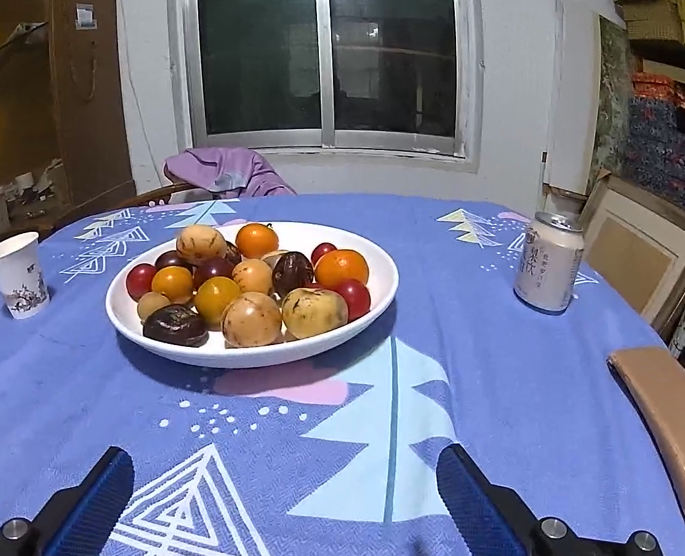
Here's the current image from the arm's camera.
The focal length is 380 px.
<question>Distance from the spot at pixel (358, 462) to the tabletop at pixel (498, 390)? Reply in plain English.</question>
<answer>Best guess: 118 millimeters.</answer>
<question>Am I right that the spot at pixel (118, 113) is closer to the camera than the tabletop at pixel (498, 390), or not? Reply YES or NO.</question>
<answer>NO</answer>
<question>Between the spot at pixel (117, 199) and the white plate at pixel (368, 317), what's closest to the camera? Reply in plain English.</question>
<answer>The white plate at pixel (368, 317) is nearer the lens.</answer>
